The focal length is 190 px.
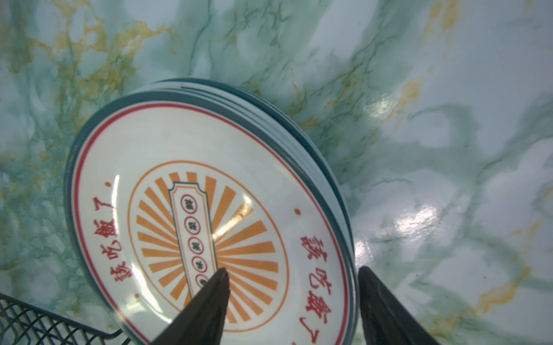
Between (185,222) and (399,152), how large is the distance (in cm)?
12.7

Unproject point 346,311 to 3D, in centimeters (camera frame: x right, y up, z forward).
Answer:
(2.5, -6.2, 8.8)

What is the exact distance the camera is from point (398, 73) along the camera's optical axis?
9.4 cm

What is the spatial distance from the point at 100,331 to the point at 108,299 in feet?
0.61

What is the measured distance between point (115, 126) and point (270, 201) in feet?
0.28

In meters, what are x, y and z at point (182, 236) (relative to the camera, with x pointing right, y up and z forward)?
(-0.067, -0.039, 0.118)

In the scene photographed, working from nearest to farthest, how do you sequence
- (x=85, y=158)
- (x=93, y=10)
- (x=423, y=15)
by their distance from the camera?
(x=423, y=15), (x=85, y=158), (x=93, y=10)

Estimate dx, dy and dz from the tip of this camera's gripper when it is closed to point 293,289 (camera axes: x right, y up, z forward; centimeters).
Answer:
(0.2, -1.2, 1.1)

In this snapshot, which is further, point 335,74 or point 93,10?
point 93,10

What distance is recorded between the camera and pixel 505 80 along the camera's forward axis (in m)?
0.09

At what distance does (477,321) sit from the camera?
116 millimetres

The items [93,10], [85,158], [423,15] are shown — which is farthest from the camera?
[93,10]

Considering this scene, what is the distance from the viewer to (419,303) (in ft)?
0.40

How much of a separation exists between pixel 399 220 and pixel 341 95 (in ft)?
0.24

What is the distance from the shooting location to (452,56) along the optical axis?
0.09 meters

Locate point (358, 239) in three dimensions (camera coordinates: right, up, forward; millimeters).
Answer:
(42, -42, 122)

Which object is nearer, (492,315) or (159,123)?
(159,123)

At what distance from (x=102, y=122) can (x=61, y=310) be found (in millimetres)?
327

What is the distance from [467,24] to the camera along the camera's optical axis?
83 millimetres

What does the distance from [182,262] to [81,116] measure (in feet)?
0.47

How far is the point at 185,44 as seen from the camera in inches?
4.63

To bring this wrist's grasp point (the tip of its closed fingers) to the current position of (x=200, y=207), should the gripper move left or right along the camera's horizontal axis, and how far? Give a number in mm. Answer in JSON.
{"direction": "left", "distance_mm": 50}

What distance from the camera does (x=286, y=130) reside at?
0.09 meters

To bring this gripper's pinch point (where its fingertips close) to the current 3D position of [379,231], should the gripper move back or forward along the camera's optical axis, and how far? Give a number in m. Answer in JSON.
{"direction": "forward", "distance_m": 0.022}

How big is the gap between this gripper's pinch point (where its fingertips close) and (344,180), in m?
0.06

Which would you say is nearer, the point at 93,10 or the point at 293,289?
the point at 293,289

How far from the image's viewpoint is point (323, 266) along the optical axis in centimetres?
9.2
